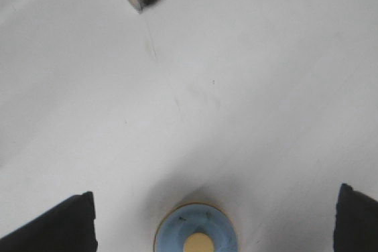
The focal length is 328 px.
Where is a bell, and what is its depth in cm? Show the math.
Position in the image: (197, 246)
Opposite edges: (154, 247), (237, 247)
Apparent span = 237 − 154 = 83 px
Physical span ≈ 5.8 cm
Distance from the camera = focal length × physical span ÷ apparent span = 328 × 5.8 ÷ 83 = 22.9 cm
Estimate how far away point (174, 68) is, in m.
0.286
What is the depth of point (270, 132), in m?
0.280
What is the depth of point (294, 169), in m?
0.275
